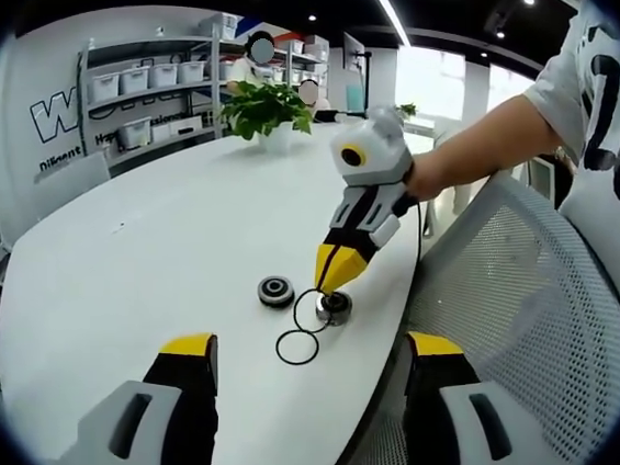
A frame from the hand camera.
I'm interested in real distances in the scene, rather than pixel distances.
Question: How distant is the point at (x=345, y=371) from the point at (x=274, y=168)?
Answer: 0.630 m

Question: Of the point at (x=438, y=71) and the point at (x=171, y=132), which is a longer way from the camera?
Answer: the point at (x=438, y=71)

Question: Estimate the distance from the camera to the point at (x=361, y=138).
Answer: 0.207 m

